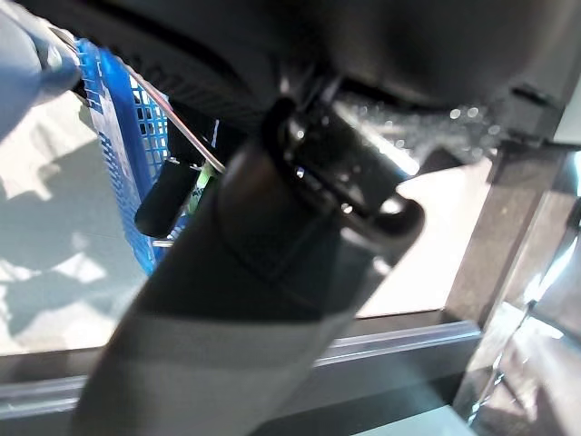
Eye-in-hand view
When the spot at pixel column 359, row 354 and the spot at pixel column 506, row 256 are compared by distance to the camera, the closer is the spot at pixel column 359, row 354.
Looking through the camera, the spot at pixel column 362, row 371 is about 67.9 cm away.
The actual distance between the spot at pixel column 359, row 354 and the spot at pixel column 462, row 233 is close to 49.8 cm.
distance from the spot at pixel column 125, row 301 to the spot at pixel column 362, row 371 is roughly 56.5 cm
The distance separating the spot at pixel column 518, row 195 and the spot at pixel column 506, row 256 is roughly 17.1 cm.
